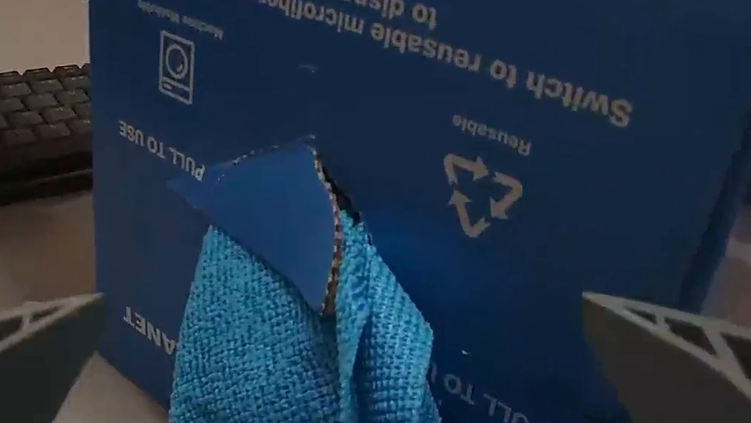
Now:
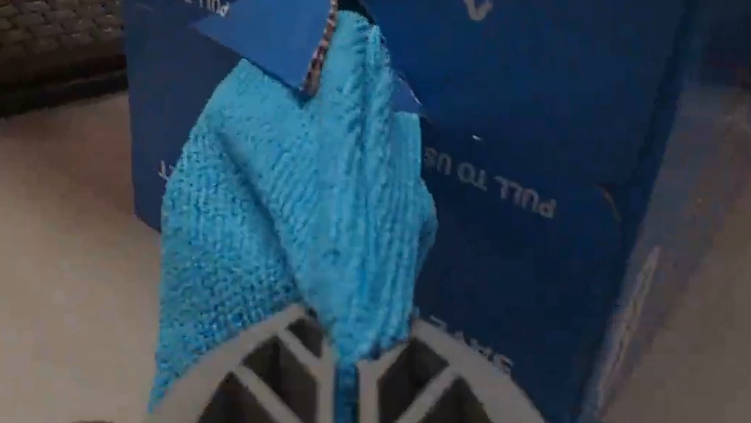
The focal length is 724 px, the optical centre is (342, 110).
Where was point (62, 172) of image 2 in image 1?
[63, 272]
